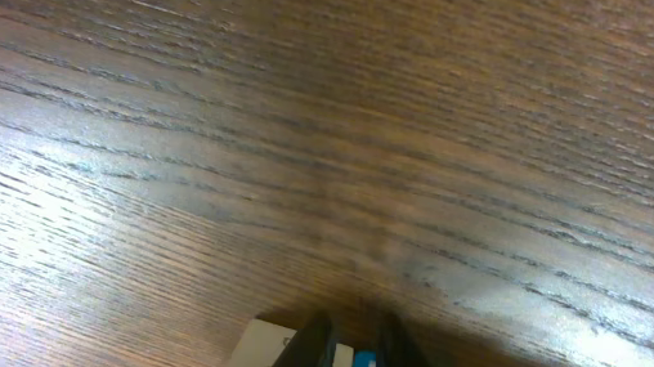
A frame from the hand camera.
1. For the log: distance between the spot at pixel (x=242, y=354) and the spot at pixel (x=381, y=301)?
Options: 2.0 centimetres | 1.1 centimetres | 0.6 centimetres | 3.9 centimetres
3.9 centimetres
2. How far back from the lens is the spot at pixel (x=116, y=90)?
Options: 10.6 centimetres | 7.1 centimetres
10.6 centimetres
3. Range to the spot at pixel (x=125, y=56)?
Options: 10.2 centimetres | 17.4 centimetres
10.2 centimetres
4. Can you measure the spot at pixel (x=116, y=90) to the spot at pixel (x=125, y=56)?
0.9 centimetres
